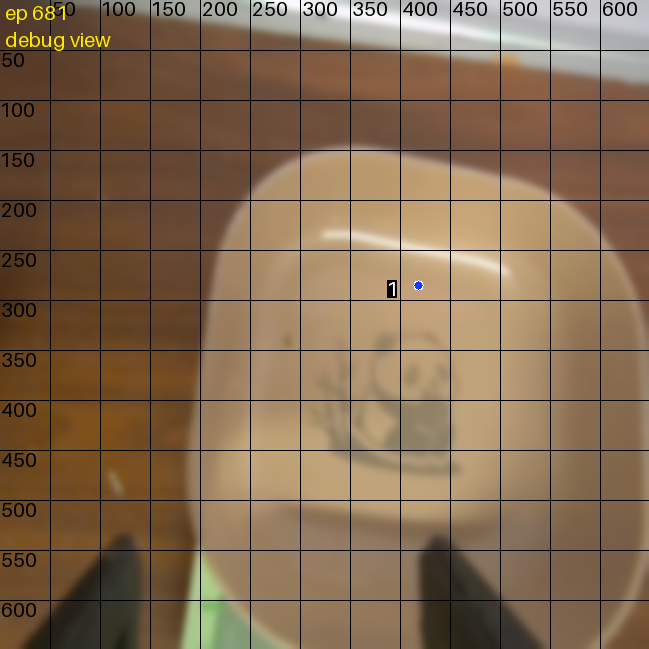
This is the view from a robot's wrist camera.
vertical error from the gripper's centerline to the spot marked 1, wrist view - up: 0.01 m
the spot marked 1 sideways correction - right: 0.06 m
